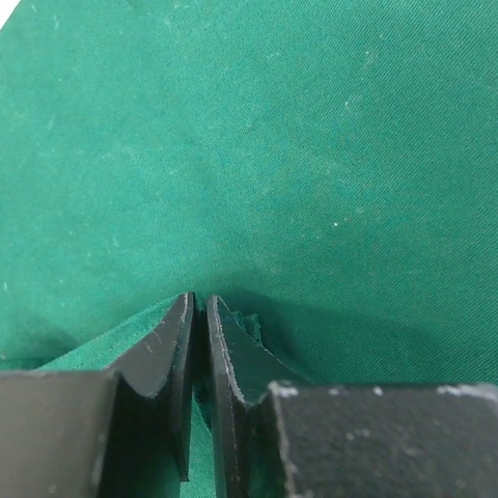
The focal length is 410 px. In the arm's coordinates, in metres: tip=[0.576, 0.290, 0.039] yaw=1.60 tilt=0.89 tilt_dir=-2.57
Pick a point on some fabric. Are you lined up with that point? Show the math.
Fabric: at (312, 161)
Where the gripper would land if lowered vertically: (200, 304)
Gap right in the image ~ 0.035 m
Gap up in the image ~ 0.050 m
Image right, in the arm's axes = (cos(yaw), sin(yaw)) = (cos(1.60), sin(1.60)) = (-0.029, 1.000)
Image up, in the arm's axes = (-sin(yaw), cos(yaw)) = (-1.000, -0.029)
Move = gap right * image right + gap up * image up = 0.035 * (-0.029, 1.000) + 0.050 * (-1.000, -0.029) = (-0.051, 0.034) m
Goal = tip + move = (0.576, 0.290) + (-0.051, 0.034) = (0.525, 0.324) m
Length of the move = sqrt((-0.051)**2 + 0.034**2) = 0.061 m
Lined up (within 0.02 m)? 0.061 >= 0.02, so no
